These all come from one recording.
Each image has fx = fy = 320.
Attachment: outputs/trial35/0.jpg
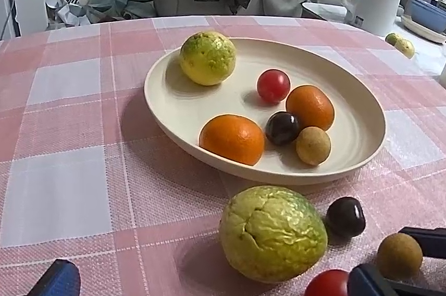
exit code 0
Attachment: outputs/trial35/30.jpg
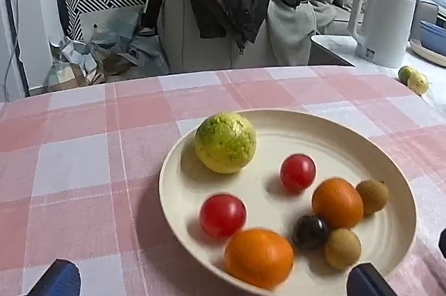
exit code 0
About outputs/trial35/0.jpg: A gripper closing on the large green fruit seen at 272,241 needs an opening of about 4.8 cm.
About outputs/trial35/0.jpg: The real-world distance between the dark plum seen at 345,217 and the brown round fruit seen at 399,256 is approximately 4.1 cm.
